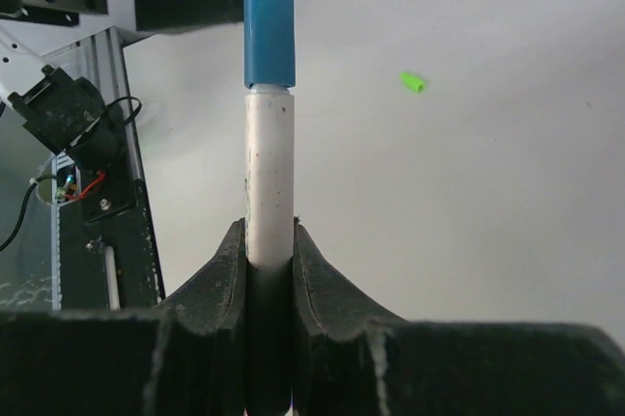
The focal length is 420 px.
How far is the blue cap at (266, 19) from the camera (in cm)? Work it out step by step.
Physical size ≈ 1.1 cm
Edges: (244, 20), (293, 19)
Apparent size = √((293 - 244)² + (20 - 19)²) = 49 px
Depth = focal length · physical size / apparent size = 420 · 1.1 / 49 = 9.4 cm
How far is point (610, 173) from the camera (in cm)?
42.0
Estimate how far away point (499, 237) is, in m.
0.411
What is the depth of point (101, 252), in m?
0.502
